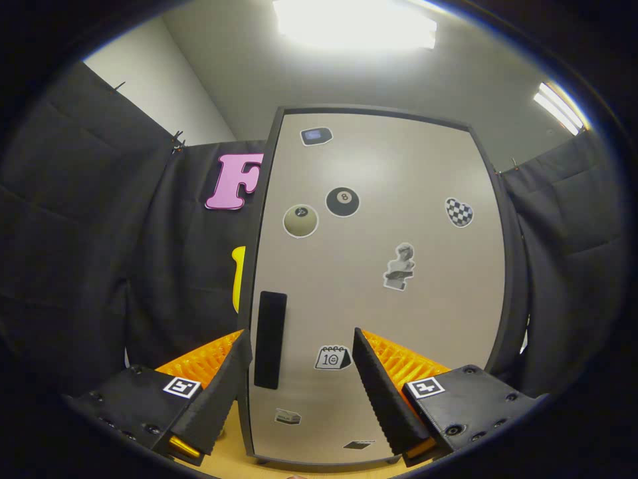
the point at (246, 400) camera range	20 cm
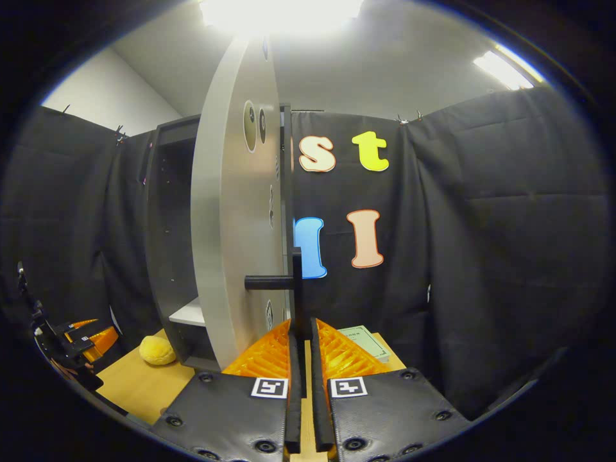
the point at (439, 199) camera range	81 cm
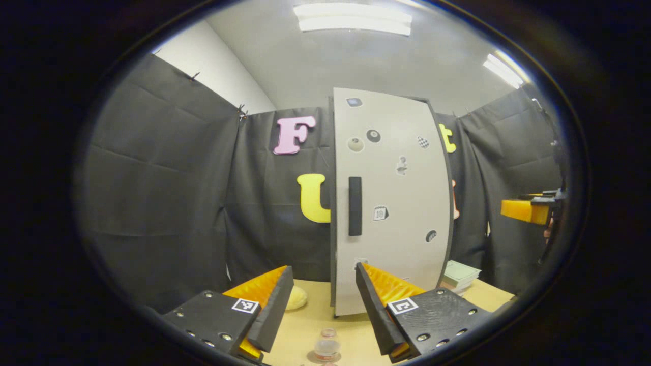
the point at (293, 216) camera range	75 cm
